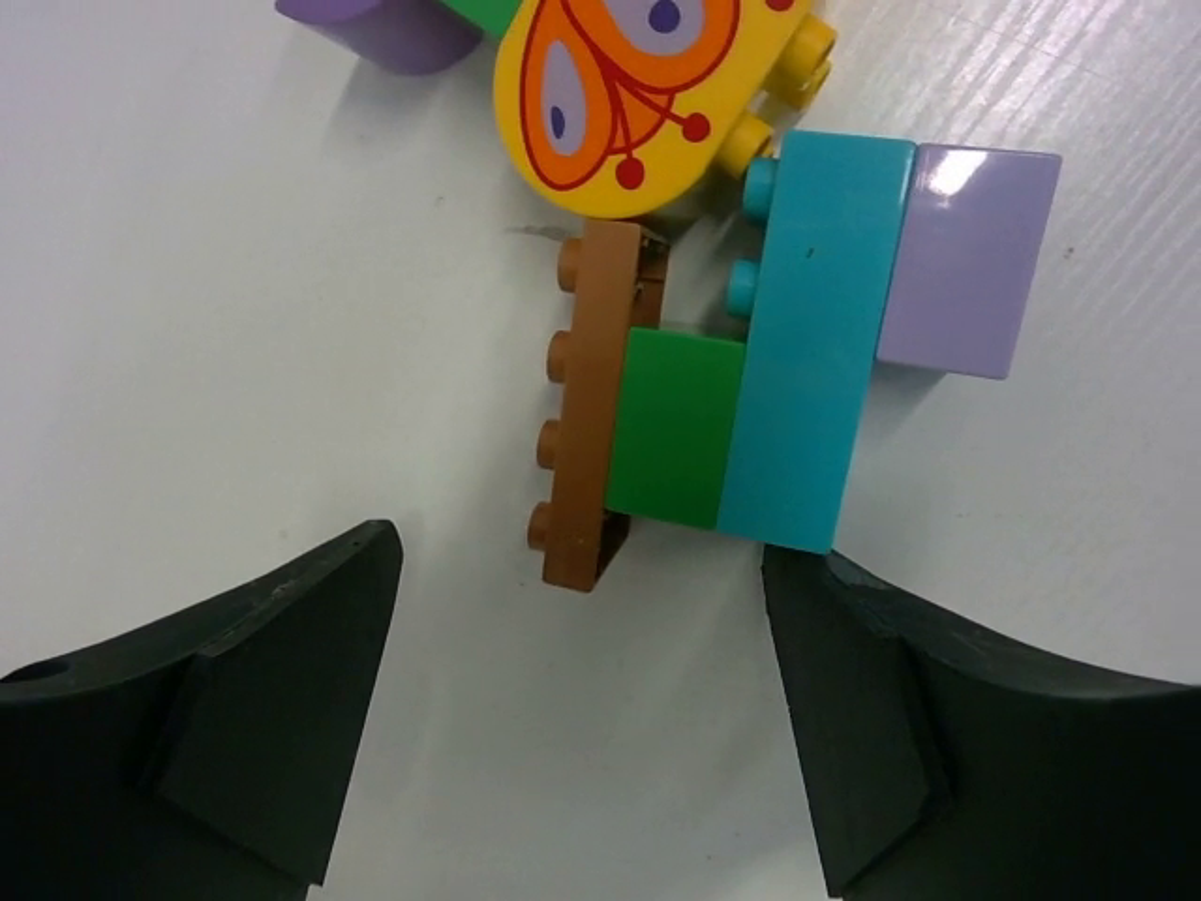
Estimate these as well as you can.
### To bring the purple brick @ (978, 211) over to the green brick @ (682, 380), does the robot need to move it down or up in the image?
Down

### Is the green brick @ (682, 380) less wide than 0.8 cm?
No

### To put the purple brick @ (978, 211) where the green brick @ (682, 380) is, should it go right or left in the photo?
Left

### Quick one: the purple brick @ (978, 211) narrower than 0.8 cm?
No

